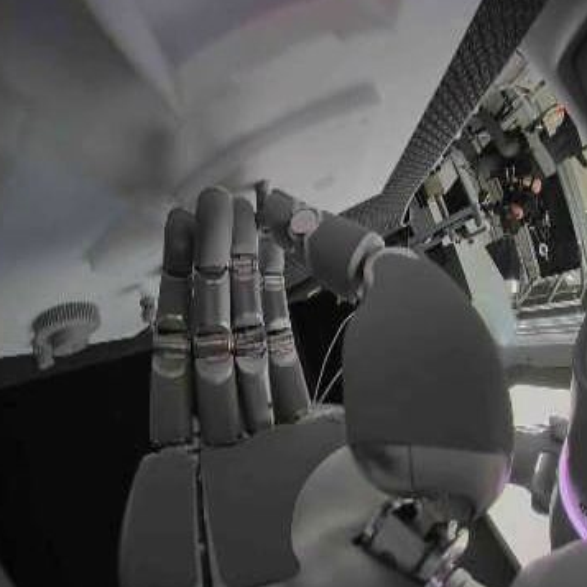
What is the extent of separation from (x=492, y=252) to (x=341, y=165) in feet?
10.35

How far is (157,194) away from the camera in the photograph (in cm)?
9.5

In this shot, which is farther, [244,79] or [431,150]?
[431,150]

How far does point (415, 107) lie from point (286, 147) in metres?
0.10

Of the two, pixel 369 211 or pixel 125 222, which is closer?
pixel 125 222

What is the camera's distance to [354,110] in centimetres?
10.3

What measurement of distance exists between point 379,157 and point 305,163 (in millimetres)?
79

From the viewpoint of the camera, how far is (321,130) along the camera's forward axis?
0.11 metres

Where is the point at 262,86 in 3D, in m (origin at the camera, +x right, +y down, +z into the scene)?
(-0.013, -0.064, 0.071)

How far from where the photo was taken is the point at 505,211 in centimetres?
162.7

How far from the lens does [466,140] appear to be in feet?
5.53

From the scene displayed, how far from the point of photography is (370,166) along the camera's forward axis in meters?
0.18

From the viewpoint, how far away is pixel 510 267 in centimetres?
189.5

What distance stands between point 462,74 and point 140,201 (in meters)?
0.20

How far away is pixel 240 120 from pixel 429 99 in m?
0.13

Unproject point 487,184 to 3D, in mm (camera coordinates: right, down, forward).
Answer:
(2104, -965, 1720)

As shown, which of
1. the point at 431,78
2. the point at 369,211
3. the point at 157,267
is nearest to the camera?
the point at 431,78

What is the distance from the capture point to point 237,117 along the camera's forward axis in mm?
80

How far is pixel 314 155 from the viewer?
4.98 inches

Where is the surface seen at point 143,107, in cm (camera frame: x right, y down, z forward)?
(-5.2, -5.0, 5.6)

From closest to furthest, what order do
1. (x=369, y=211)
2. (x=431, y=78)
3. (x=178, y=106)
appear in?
(x=178, y=106), (x=431, y=78), (x=369, y=211)

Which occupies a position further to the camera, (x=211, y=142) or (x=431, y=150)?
(x=431, y=150)

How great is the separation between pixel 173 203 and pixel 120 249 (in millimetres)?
46
